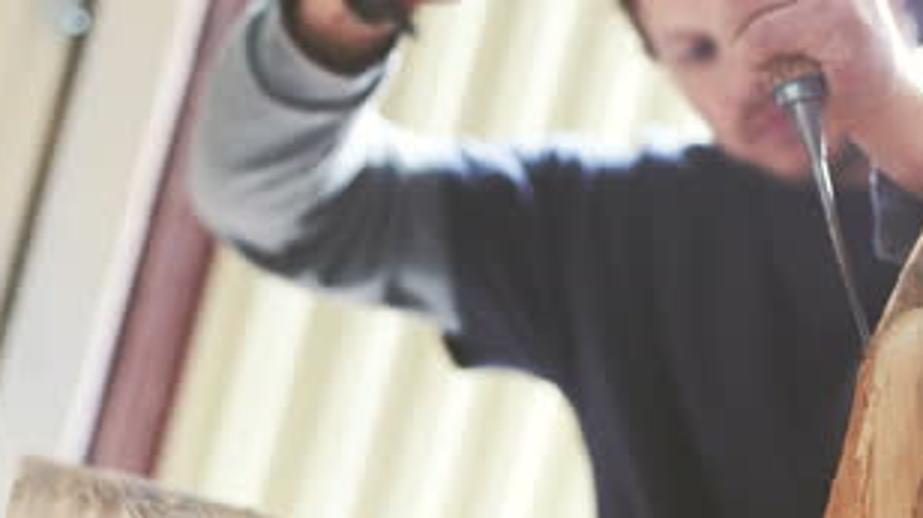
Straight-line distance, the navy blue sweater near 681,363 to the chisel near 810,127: 33.3 cm.
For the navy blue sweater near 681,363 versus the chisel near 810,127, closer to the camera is the chisel.
